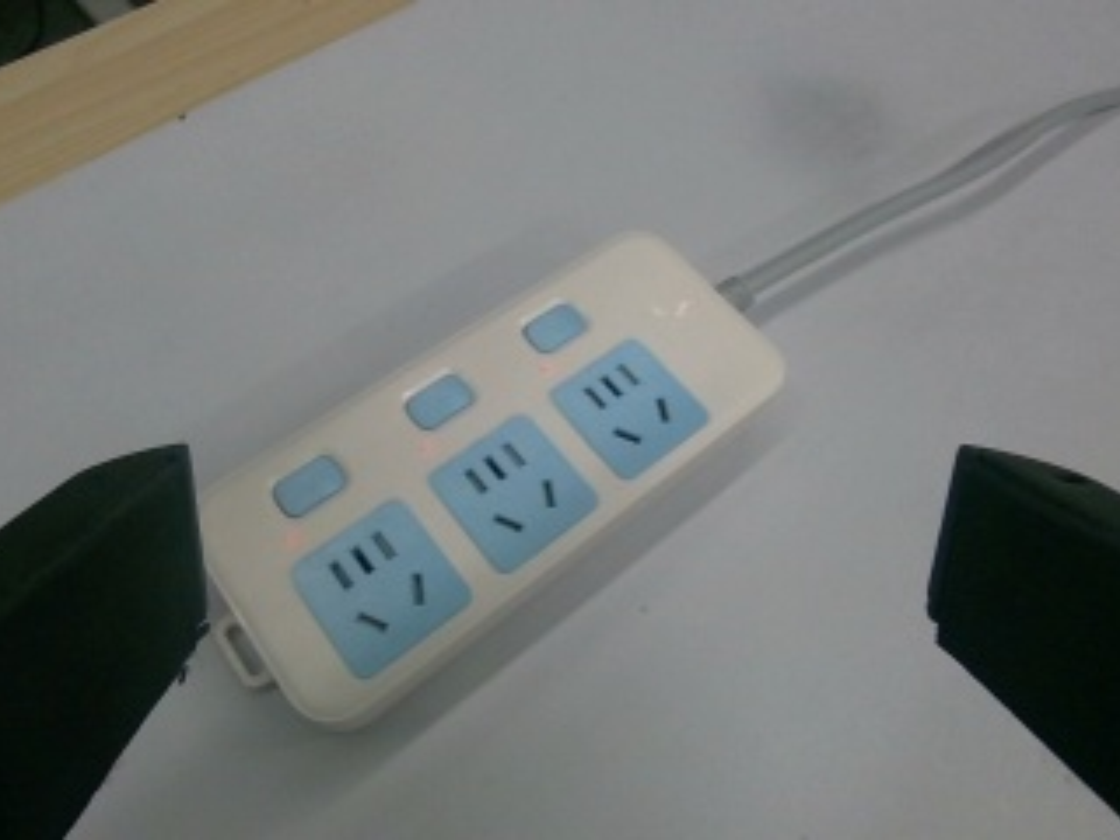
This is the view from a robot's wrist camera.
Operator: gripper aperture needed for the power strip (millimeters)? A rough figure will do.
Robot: 71
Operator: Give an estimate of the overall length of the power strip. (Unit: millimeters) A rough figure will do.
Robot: 177
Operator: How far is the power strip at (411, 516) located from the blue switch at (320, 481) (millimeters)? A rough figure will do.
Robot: 26
